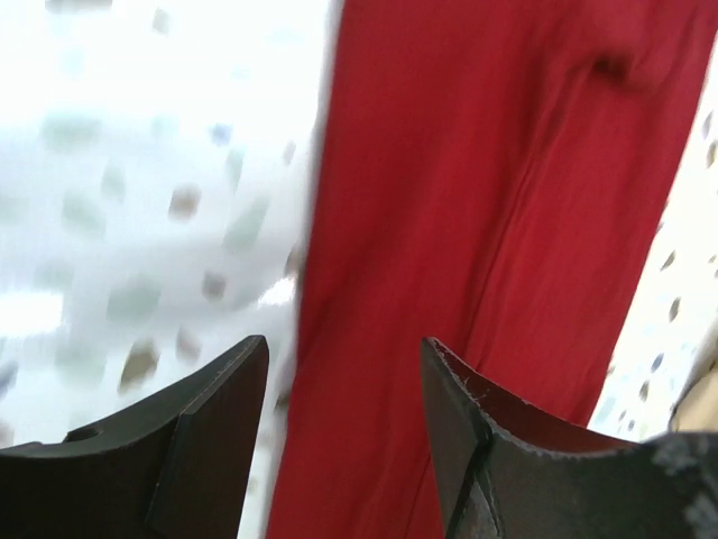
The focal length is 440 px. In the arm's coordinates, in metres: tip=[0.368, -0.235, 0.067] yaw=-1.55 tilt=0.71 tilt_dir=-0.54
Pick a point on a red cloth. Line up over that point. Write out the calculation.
Red cloth: at (505, 140)
Spot straight below the gripper: (294, 298)
Gap right in the image ≈ 0.107 m
Gap up in the image ≈ 0.070 m
Image right, in the arm's axes = (cos(yaw), sin(yaw)) = (cos(-1.55), sin(-1.55)) = (0.021, -1.000)
Image up, in the arm's axes = (-sin(yaw), cos(yaw)) = (1.000, 0.021)
Move = gap right * image right + gap up * image up = 0.107 * (0.021, -1.000) + 0.070 * (1.000, 0.021) = (0.072, -0.106) m
New position = tip + move = (0.368, -0.235) + (0.072, -0.106) = (0.440, -0.341) m
Distance to move = sqrt(0.072^2 + (-0.106)^2) = 0.128 m
Lined up before moving (within 0.02 m)? 0.128 >= 0.02, so no
